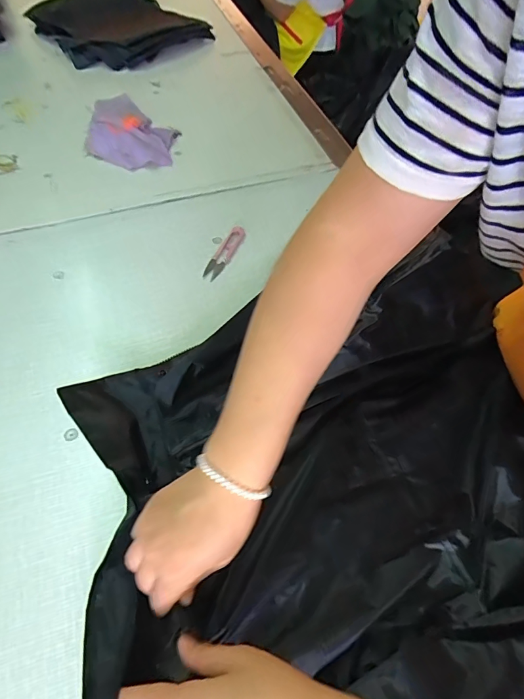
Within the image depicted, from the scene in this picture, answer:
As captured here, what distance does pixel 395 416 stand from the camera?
1.439ft

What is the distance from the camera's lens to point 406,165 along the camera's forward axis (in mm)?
248

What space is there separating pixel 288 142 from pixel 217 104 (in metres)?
0.167

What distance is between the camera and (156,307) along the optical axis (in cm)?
52.9

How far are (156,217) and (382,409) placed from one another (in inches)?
16.85

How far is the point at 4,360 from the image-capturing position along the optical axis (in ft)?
1.595

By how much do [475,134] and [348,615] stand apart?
1.174ft

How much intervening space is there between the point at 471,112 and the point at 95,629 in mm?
424

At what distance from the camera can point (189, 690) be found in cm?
25.8

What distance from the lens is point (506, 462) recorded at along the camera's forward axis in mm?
410

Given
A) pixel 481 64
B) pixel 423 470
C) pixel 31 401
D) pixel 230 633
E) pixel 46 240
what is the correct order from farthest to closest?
1. pixel 46 240
2. pixel 31 401
3. pixel 423 470
4. pixel 230 633
5. pixel 481 64

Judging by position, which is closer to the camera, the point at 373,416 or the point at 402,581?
the point at 402,581

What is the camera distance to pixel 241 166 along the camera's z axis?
31.84 inches

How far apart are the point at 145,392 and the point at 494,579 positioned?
0.365 meters

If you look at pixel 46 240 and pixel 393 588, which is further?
pixel 46 240

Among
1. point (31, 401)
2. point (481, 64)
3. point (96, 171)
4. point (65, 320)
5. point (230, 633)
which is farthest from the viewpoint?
point (96, 171)

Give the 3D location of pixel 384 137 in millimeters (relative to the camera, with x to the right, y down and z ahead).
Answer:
(77, -133, 258)

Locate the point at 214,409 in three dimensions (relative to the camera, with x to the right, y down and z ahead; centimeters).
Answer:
(-5.1, 6.5, 44.2)

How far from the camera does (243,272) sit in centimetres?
55.9

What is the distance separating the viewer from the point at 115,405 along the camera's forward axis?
1.396 feet

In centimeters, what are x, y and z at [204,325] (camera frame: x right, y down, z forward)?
(-7.2, -3.0, 51.2)

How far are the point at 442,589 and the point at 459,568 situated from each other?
2.3 centimetres

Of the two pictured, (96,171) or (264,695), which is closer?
(264,695)
